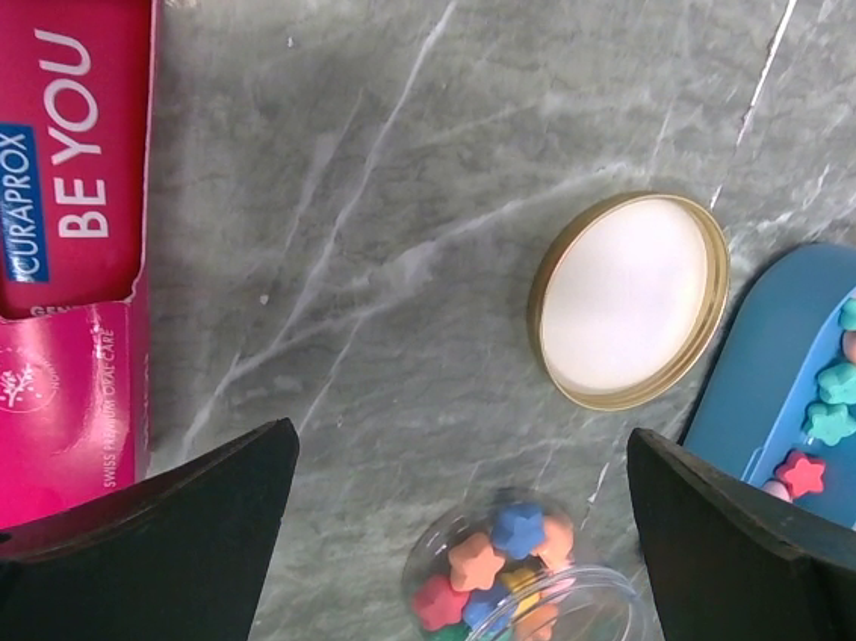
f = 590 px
Prompt: Checking: how far is the candies at [472, 563] from the blue scoop-shaped holder at [770, 380], in centimeters? Just the number.
Response: 13.9

Prompt: I need the width of the gold-rimmed lid at [626, 300]. In centimeters, please. Just the number.
Response: 8.5

Prompt: Tell me the distance from the camera to the candies at [472, 563]. In centimeters, please. Just the number.
Response: 23.4

Prompt: Which one is closer to the lens, the pink Curaprox box at [68, 257] or the blue scoop-shaped holder at [770, 380], in this image?
Response: pink Curaprox box

